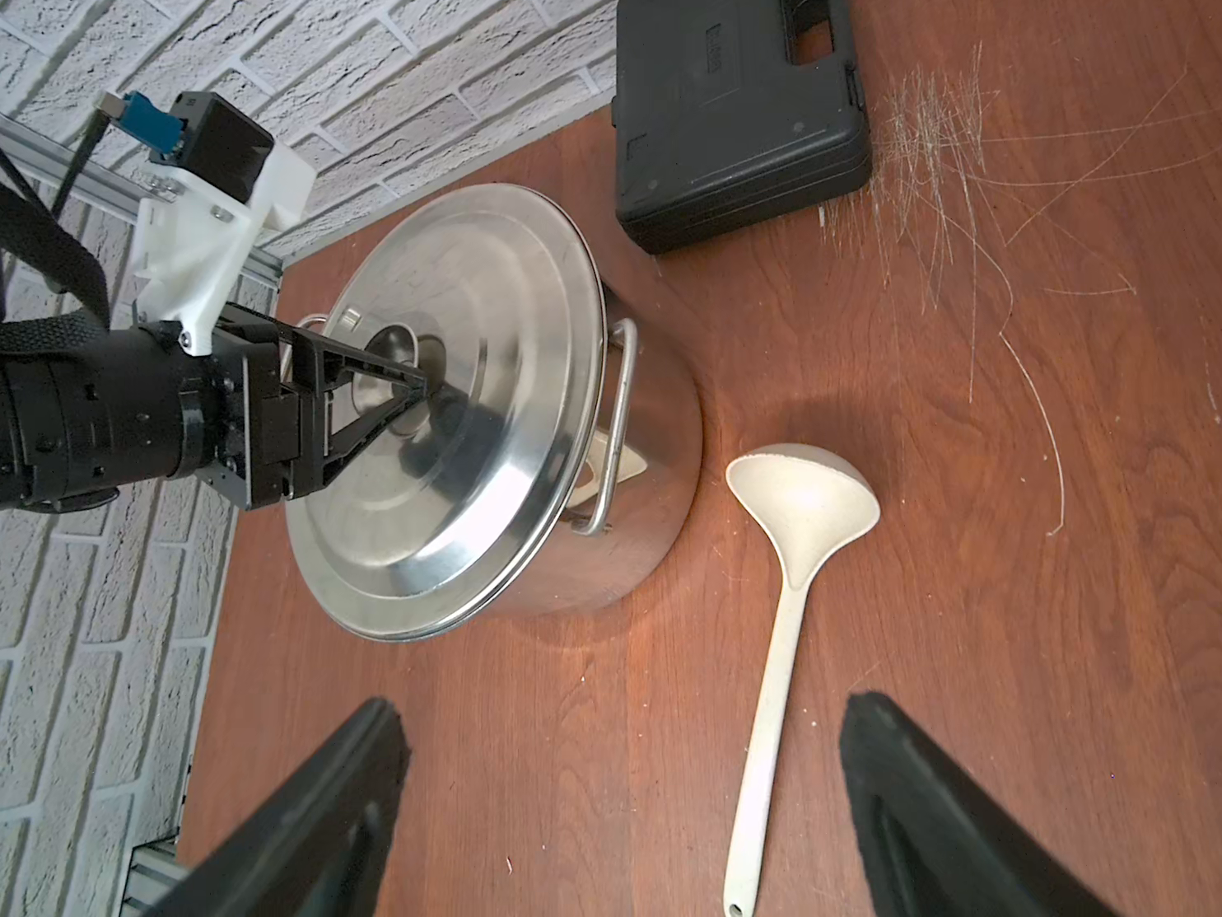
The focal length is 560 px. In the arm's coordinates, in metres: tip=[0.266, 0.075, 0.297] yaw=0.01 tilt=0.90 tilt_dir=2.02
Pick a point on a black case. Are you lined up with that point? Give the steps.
Black case: at (744, 139)
Where the gripper would land, going straight down: (858, 649)
Error right in the picture ≈ -0.029 m
Error up in the picture ≈ 0.315 m
Picture right, in the arm's axes = (cos(yaw), sin(yaw)) = (cos(0.01), sin(0.01)) = (1.000, 0.010)
Picture up, in the arm's axes = (-sin(yaw), cos(yaw)) = (-0.010, 1.000)
Move = error right * picture right + error up * picture up = -0.029 * (1.000, 0.010) + 0.315 * (-0.010, 1.000) = (-0.032, 0.315) m
New position = tip + move = (0.266, 0.075) + (-0.032, 0.315) = (0.234, 0.390) m
Length of the move = sqrt((-0.032)^2 + 0.315^2) = 0.317 m
Lined up (within 0.02 m)? 0.317 >= 0.02, so no
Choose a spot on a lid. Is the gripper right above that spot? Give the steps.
Lid: at (475, 287)
Where the gripper would land, going straight down: (858, 649)
Error right in the picture ≈ -0.168 m
Error up in the picture ≈ 0.189 m
Picture right, in the arm's axes = (cos(yaw), sin(yaw)) = (cos(0.01), sin(0.01)) = (1.000, 0.010)
Picture up, in the arm's axes = (-sin(yaw), cos(yaw)) = (-0.010, 1.000)
Move = error right * picture right + error up * picture up = -0.168 * (1.000, 0.010) + 0.189 * (-0.010, 1.000) = (-0.170, 0.187) m
New position = tip + move = (0.266, 0.075) + (-0.170, 0.187) = (0.096, 0.262) m
Length of the move = sqrt((-0.170)^2 + 0.187^2) = 0.253 m
Lined up (within 0.02 m)? 0.253 >= 0.02, so no
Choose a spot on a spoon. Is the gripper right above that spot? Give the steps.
Spoon: at (804, 493)
Where the gripper would land, going straight down: (858, 649)
Error right in the picture ≈ -0.015 m
Error up in the picture ≈ 0.083 m
Picture right, in the arm's axes = (cos(yaw), sin(yaw)) = (cos(0.01), sin(0.01)) = (1.000, 0.010)
Picture up, in the arm's axes = (-sin(yaw), cos(yaw)) = (-0.010, 1.000)
Move = error right * picture right + error up * picture up = -0.015 * (1.000, 0.010) + 0.083 * (-0.010, 1.000) = (-0.016, 0.083) m
New position = tip + move = (0.266, 0.075) + (-0.016, 0.083) = (0.250, 0.158) m
Length of the move = sqrt((-0.016)^2 + 0.083^2) = 0.085 m
Lined up (within 0.02 m)? 0.085 >= 0.02, so no
